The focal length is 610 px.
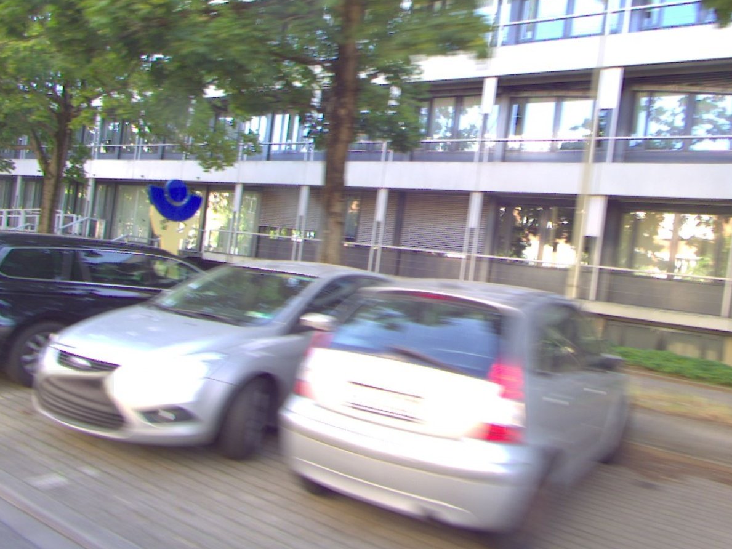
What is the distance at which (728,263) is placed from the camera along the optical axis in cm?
1557

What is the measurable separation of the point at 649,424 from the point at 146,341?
541 centimetres

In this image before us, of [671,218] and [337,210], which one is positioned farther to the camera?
[671,218]

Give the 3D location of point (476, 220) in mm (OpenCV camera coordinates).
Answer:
(3507, -1659, 19037)

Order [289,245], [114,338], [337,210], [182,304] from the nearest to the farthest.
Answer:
[114,338] < [182,304] < [337,210] < [289,245]

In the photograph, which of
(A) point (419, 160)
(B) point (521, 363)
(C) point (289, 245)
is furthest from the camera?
(C) point (289, 245)

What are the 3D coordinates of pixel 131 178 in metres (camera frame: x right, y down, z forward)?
(-10.98, -4.35, 30.80)

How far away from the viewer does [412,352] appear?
11.3ft

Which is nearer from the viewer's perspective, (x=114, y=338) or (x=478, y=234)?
(x=114, y=338)

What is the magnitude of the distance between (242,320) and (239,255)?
2365 cm

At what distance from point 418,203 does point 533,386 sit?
18.8m

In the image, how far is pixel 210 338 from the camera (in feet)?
15.5

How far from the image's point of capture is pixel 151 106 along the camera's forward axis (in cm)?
1566

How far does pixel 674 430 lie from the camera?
6.40 m

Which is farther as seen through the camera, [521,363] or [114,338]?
[114,338]

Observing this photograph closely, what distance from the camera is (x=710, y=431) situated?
6455 millimetres

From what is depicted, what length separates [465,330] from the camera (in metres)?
3.48

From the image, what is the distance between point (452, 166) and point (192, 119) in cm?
806

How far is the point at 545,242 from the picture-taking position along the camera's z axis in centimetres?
1867

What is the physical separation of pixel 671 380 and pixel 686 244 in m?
7.36

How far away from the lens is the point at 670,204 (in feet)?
53.7

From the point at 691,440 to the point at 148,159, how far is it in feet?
101

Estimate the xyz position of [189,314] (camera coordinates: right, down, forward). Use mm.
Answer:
(-1490, 330, 5452)
